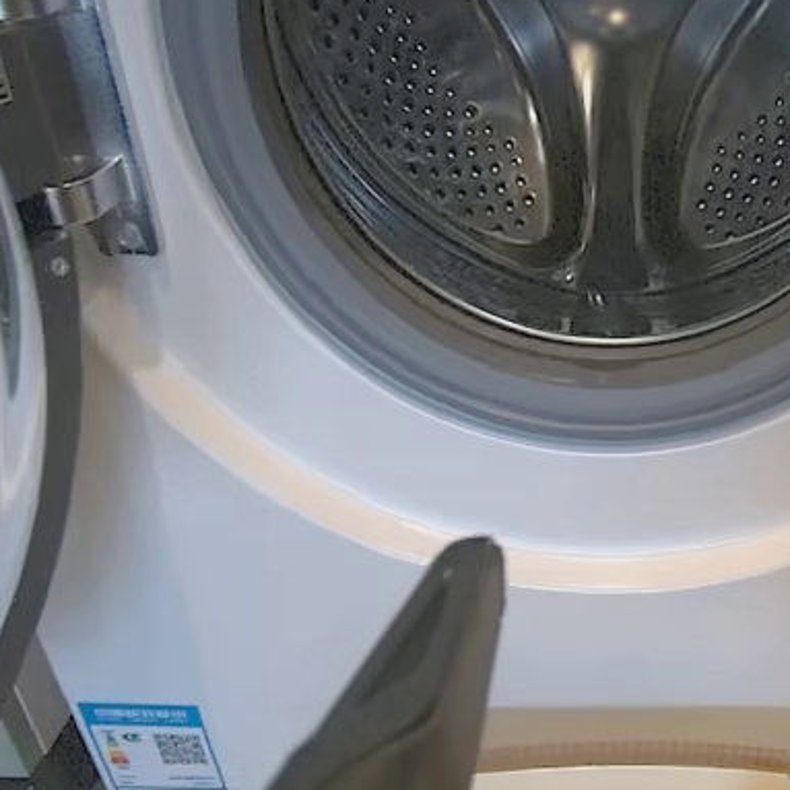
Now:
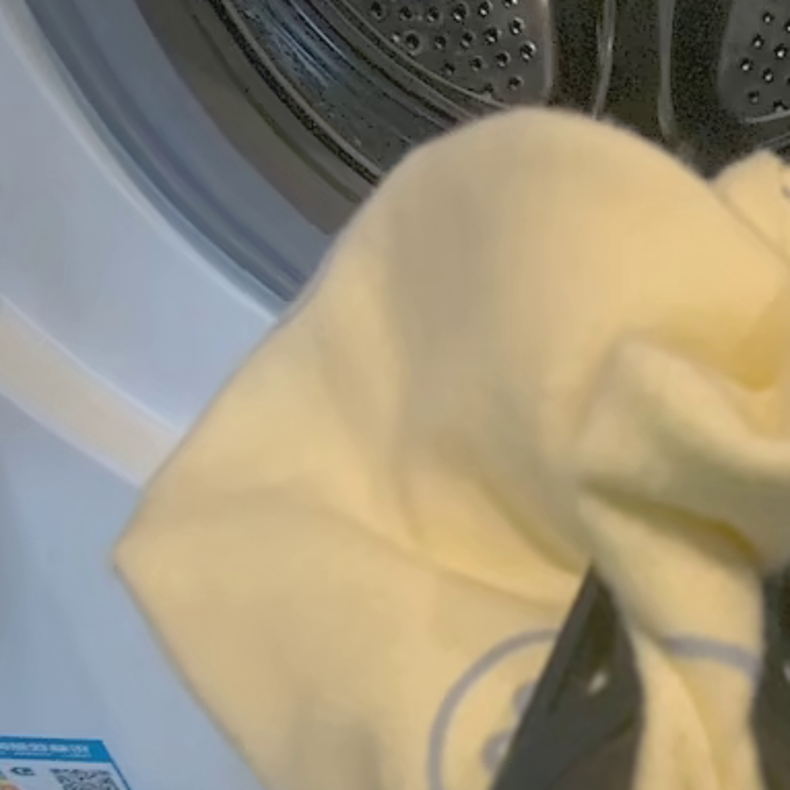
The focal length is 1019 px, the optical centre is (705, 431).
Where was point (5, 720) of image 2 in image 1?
[125, 689]
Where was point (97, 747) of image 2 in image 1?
[193, 713]
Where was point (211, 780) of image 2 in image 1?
[278, 744]
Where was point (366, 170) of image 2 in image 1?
[409, 266]
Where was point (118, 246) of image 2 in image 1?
[247, 315]
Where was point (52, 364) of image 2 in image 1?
[195, 398]
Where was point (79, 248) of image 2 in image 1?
[221, 317]
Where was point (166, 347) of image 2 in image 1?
[272, 386]
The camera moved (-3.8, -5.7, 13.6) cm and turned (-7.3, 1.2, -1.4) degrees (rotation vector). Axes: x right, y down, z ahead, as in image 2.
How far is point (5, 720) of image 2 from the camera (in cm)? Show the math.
In image 1: (125, 689)
Lens distortion: too large to triangulate
Estimated depth ≈ 40.9 cm
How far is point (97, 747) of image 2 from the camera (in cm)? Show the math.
In image 1: (193, 713)
Lens distortion: too large to triangulate
Estimated depth ≈ 42.3 cm
